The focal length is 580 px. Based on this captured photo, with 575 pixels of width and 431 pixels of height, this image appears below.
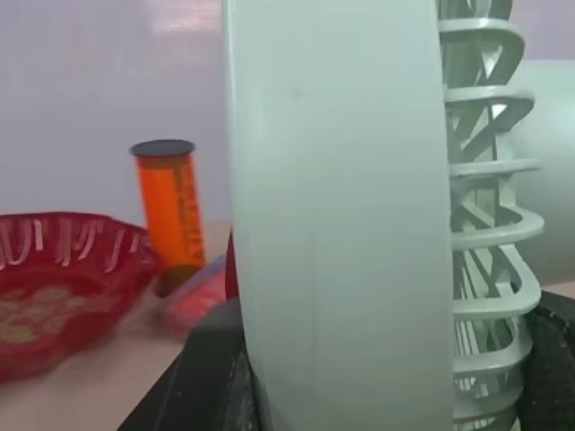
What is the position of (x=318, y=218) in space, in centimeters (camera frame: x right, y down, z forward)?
(0.4, 0.0, 6.5)

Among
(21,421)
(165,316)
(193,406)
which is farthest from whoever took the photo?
(165,316)

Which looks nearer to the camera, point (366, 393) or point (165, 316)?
point (366, 393)

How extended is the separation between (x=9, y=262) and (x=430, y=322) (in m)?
0.513

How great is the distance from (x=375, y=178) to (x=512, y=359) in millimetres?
35

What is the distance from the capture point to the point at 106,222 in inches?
20.54

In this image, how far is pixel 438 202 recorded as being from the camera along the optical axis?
65 mm

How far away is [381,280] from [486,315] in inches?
0.82

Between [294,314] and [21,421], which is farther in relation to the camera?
[21,421]

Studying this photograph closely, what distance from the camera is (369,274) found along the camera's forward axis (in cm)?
6.5

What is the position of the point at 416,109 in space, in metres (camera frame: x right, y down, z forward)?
(0.015, -0.012, 0.066)

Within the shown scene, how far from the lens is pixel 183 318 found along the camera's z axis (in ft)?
1.345

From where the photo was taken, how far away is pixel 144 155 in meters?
0.443

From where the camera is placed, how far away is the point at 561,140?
104 millimetres

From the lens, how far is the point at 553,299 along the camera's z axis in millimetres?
82

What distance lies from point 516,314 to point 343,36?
43mm

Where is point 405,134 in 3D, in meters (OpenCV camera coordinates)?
(0.013, -0.009, 0.066)

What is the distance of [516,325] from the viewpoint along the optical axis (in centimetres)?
8.0

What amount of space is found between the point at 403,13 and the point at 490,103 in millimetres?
17

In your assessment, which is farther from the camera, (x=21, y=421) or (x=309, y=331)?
(x=21, y=421)

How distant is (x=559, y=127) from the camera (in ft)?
0.346

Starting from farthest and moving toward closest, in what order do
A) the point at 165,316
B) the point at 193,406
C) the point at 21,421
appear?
the point at 165,316
the point at 21,421
the point at 193,406

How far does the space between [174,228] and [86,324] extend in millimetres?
106
